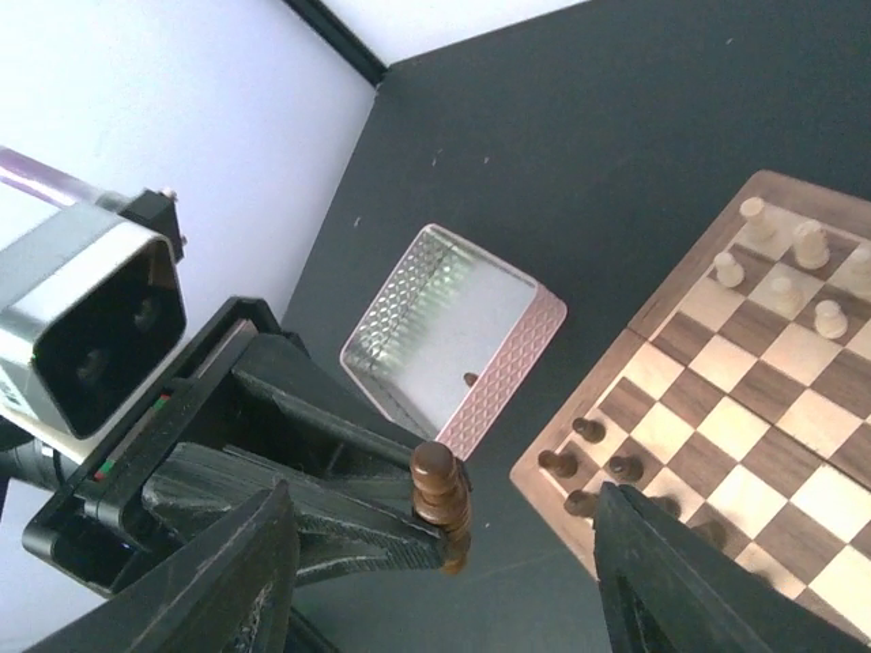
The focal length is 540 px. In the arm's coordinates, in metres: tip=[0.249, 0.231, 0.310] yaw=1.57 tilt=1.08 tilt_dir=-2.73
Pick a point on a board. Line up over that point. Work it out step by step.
Board: at (739, 408)
Going straight down, the gripper lands at: (759, 580)
Gap right in the image ≈ 0.017 m, ignoring height (the point only appears left of the landing spot because of the viewpoint)
Gap up in the image ≈ 0.093 m
Image right, in the arm's axes = (cos(yaw), sin(yaw)) = (cos(1.57), sin(1.57)) = (0.001, 1.000)
Image up, in the arm's axes = (-sin(yaw), cos(yaw)) = (-1.000, 0.001)
Move = gap right · image right + gap up · image up = 0.017 · (0.001, 1.000) + 0.093 · (-1.000, 0.001) = (-0.093, 0.017) m
New position = tip + move = (0.249, 0.231) + (-0.093, 0.017) = (0.156, 0.248) m
Distance to move = √((-0.093)² + 0.017²) = 0.095 m
Already lined up (within 0.02 m)? 0.095 ≥ 0.02, so no
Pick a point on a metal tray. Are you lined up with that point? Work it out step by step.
Metal tray: at (457, 325)
Going straight down, the gripper lands at: (759, 580)
Gap right in the image ≈ -0.207 m
Gap up in the image ≈ 0.235 m
Image right, in the arm's axes = (cos(yaw), sin(yaw)) = (cos(1.57), sin(1.57)) = (0.001, 1.000)
Image up, in the arm's axes = (-sin(yaw), cos(yaw)) = (-1.000, 0.001)
Move = gap right · image right + gap up · image up = -0.207 · (0.001, 1.000) + 0.235 · (-1.000, 0.001) = (-0.235, -0.207) m
New position = tip + move = (0.249, 0.231) + (-0.235, -0.207) = (0.014, 0.024) m
Distance to move = √((-0.235)² + (-0.207)²) = 0.313 m
Lined up (within 0.02 m)? 0.313 ≥ 0.02, so no
